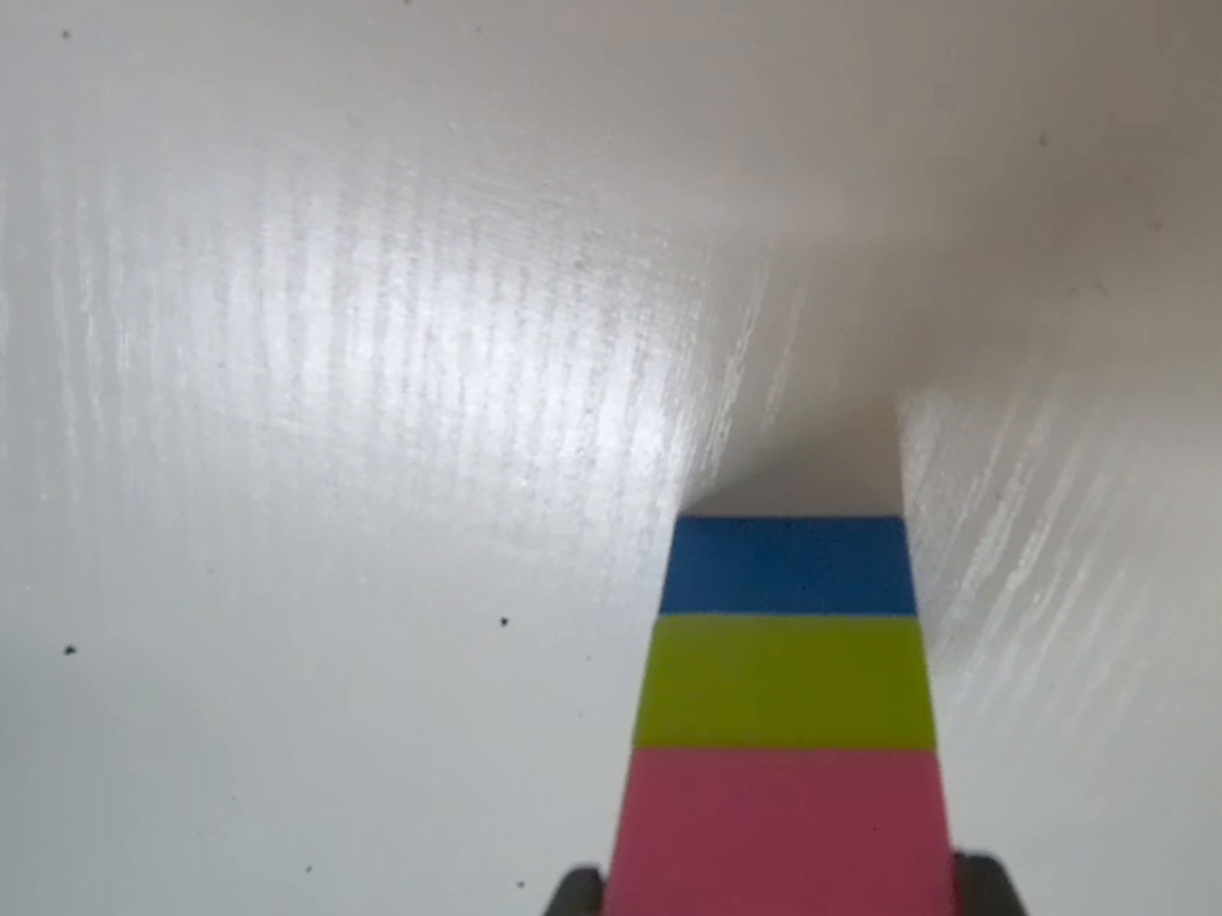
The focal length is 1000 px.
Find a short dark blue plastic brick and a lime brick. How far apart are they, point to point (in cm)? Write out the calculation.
Short dark blue plastic brick: pixel (749, 563), depth ≈ 12.4 cm
Lime brick: pixel (749, 682), depth ≈ 10.5 cm
Gap across the image ≈ 0.8 cm
Depth gap = 12.4 - 10.5 = 1.9 cm
Straight-line distance = sqrt(gap across the image^2 + depth gap^2) = sqrt(0.8^2 + 1.9^2) = 2.1 cm
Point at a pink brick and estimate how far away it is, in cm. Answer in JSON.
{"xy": [778, 885], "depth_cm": 8.4}
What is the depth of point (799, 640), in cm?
11.1
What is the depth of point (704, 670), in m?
0.11
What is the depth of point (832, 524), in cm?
13.3
